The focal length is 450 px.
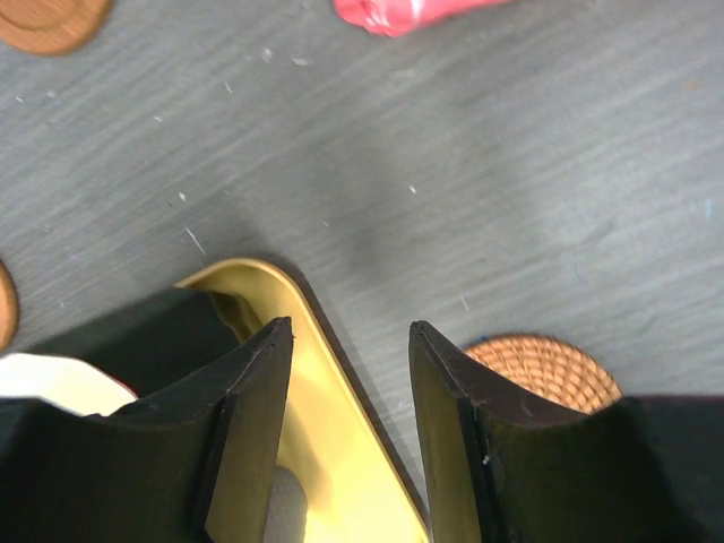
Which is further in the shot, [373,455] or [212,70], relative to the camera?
[373,455]

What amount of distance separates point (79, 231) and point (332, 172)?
0.514ft

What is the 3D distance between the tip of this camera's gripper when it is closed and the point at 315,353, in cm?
10.2

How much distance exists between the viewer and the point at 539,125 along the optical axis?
0.654 feet

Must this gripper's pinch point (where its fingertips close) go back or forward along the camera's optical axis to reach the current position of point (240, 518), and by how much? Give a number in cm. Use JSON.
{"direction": "back", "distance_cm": 6.4}

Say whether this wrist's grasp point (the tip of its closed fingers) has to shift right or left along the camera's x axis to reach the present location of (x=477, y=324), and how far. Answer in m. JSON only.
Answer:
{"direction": "right", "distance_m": 0.065}

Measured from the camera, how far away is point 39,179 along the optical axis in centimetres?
25.5

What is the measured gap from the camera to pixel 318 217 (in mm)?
230

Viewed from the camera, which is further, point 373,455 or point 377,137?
point 373,455

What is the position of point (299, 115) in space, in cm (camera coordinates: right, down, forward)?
(-2.8, -7.9, 21.8)

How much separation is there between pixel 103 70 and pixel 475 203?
0.205m

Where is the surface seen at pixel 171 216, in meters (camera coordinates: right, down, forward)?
(-0.102, -0.033, 0.245)

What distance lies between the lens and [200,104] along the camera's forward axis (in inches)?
8.91

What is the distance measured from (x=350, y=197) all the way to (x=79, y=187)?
15.8 centimetres

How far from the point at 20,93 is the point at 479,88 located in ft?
0.807

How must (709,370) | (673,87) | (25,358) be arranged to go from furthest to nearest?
(709,370)
(673,87)
(25,358)

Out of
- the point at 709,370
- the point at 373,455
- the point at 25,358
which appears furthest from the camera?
the point at 373,455

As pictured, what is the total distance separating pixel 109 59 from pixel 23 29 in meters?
0.044

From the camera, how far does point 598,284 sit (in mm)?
211

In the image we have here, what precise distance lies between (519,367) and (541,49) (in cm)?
14.8

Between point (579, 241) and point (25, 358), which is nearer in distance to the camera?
point (25, 358)

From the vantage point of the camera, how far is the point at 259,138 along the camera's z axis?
0.738 feet

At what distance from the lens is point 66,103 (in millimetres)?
240

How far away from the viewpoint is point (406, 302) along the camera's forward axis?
232mm

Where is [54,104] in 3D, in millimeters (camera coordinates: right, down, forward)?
(-166, -95, 241)

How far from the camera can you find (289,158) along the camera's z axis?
8.85 inches

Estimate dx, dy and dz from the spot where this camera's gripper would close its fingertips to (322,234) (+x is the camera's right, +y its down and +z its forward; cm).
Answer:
(-1.5, -4.0, 8.2)
